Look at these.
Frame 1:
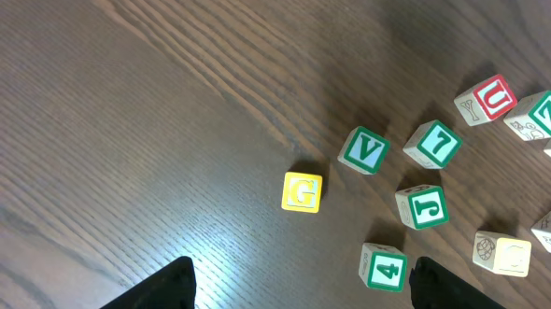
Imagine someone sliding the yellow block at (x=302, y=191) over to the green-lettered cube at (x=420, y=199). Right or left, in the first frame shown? Right
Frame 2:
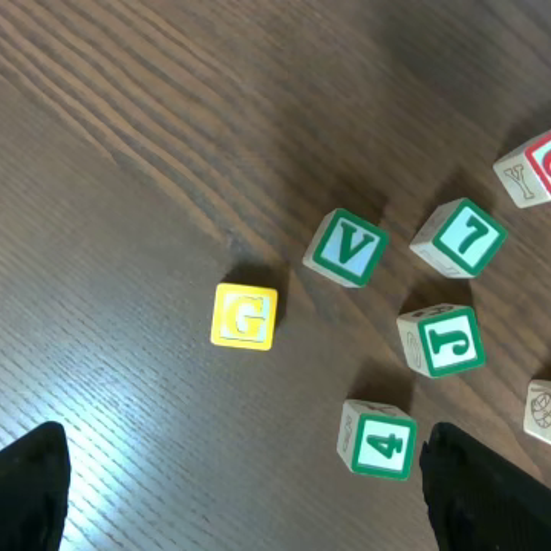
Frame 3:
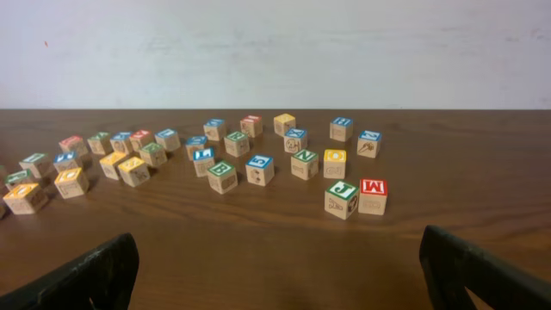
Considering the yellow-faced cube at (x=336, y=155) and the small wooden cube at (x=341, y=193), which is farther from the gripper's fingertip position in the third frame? The yellow-faced cube
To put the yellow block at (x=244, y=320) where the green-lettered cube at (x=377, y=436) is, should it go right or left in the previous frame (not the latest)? Right
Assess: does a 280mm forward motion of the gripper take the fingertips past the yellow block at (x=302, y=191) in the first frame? Yes
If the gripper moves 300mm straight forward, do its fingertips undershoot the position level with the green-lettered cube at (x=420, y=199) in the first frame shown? No
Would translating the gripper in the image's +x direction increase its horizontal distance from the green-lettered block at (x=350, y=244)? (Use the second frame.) No
